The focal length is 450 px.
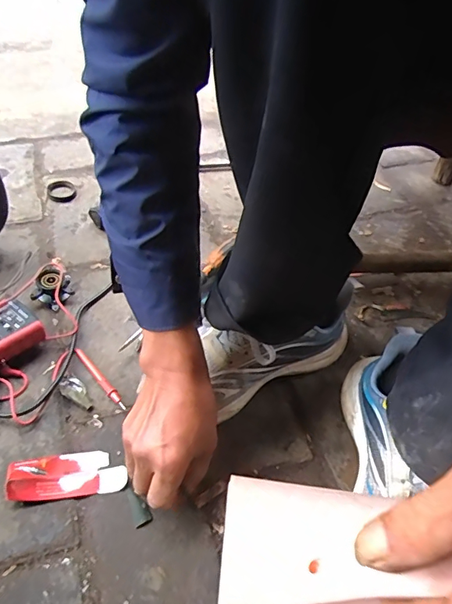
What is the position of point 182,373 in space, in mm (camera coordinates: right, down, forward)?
(-39, 65, 403)

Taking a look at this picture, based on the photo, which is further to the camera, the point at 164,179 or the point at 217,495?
the point at 217,495

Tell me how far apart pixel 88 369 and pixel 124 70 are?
33.2 centimetres

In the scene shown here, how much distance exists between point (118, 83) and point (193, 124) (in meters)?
0.086

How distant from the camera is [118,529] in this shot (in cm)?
42.3

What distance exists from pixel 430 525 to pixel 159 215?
285 mm

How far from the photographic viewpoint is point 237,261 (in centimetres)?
34.6

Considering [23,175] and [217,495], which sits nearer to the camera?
[217,495]

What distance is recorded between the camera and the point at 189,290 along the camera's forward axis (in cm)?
40.9

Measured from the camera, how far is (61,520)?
16.70 inches

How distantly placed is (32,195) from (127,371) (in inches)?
15.42

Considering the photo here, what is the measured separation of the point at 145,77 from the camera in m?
0.322

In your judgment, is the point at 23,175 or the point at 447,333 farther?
the point at 23,175

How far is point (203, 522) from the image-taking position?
43.4 centimetres

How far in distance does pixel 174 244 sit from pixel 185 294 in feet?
0.154

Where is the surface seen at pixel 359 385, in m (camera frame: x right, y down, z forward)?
(0.147, 0.093, 0.493)

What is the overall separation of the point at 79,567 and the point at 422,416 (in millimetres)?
329

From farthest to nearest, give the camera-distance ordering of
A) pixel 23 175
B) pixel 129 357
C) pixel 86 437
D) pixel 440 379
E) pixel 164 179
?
1. pixel 23 175
2. pixel 129 357
3. pixel 86 437
4. pixel 164 179
5. pixel 440 379

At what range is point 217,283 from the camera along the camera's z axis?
0.404 m

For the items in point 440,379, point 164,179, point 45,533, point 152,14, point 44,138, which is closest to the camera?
point 152,14

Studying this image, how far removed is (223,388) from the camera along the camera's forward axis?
47.2 cm

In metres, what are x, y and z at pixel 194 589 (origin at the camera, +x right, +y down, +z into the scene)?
(-0.028, 0.261, 0.397)

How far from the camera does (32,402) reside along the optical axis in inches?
19.63
